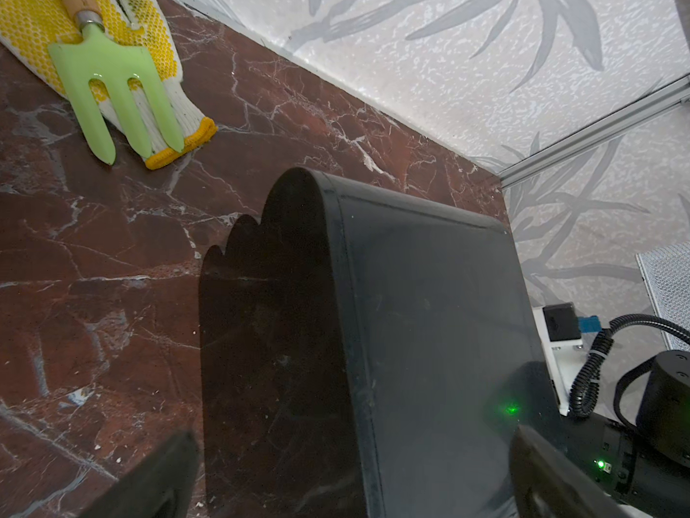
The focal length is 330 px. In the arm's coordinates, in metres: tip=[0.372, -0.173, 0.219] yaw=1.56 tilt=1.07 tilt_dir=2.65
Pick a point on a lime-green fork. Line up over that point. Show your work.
Lime-green fork: at (108, 83)
Going straight down, the gripper lands at: (170, 428)
Offset right in the image ≈ -0.099 m
Offset up in the image ≈ 0.236 m
Image right, in the arm's axes = (cos(yaw), sin(yaw)) = (cos(1.56), sin(1.56)) = (0.011, 1.000)
Image up, in the arm's axes = (-sin(yaw), cos(yaw)) = (-1.000, 0.011)
Move = offset right × image right + offset up × image up = -0.099 × (0.011, 1.000) + 0.236 × (-1.000, 0.011) = (-0.237, -0.096) m
Target = tip + move = (0.372, -0.173) + (-0.237, -0.096) = (0.135, -0.269) m
Length of the move = √((-0.237)² + (-0.096)²) = 0.256 m
Lined up to begin with (within 0.02 m)? 0.256 ≥ 0.02, so no
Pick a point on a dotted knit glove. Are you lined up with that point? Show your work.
Dotted knit glove: at (162, 59)
Going straight down, the gripper lands at: (170, 428)
Offset right in the image ≈ -0.071 m
Offset up in the image ≈ 0.292 m
Image right, in the arm's axes = (cos(yaw), sin(yaw)) = (cos(1.56), sin(1.56)) = (0.011, 1.000)
Image up, in the arm's axes = (-sin(yaw), cos(yaw)) = (-1.000, 0.011)
Move = offset right × image right + offset up × image up = -0.071 × (0.011, 1.000) + 0.292 × (-1.000, 0.011) = (-0.293, -0.068) m
Target = tip + move = (0.372, -0.173) + (-0.293, -0.068) = (0.079, -0.241) m
Length of the move = √((-0.293)² + (-0.068)²) = 0.301 m
Lined up (within 0.02 m)? 0.301 ≥ 0.02, so no
